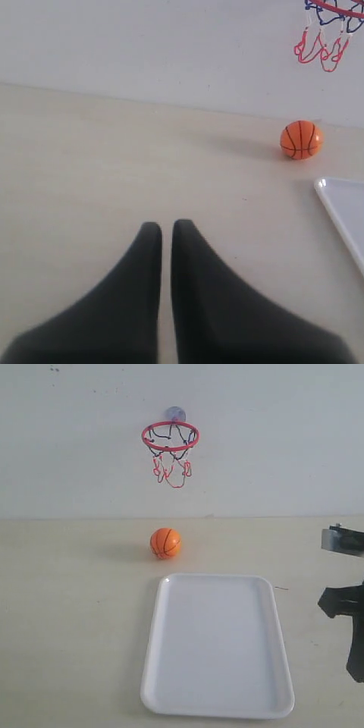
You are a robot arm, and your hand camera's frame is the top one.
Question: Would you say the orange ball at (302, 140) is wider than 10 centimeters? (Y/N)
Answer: N

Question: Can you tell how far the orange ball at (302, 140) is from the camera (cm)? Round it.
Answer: 56 centimeters

